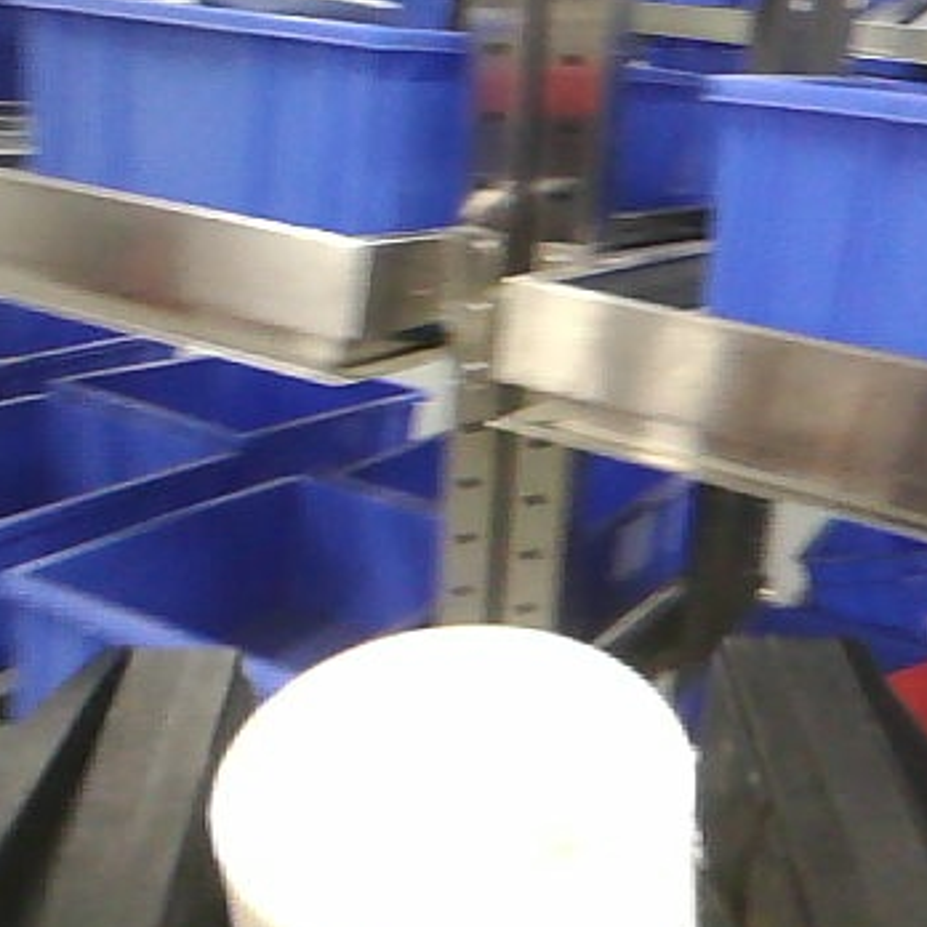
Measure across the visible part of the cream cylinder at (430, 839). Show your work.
Actual span ≈ 3.5 cm
Opposite edges: (214, 839), (693, 839)
Span in the image = 693 - 214 = 479 px
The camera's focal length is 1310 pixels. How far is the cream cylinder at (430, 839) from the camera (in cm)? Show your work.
Distance from the camera = focal length × actual span / span in the image = 1310 × 3.5 / 479 = 9.6 cm
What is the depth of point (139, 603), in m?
1.195
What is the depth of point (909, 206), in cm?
76.3
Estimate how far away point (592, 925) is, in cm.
8.4
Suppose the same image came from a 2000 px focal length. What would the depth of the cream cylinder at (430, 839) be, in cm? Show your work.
Distance from the camera = focal length × actual span / span in the image = 2000 × 3.5 / 479 = 14.6 cm
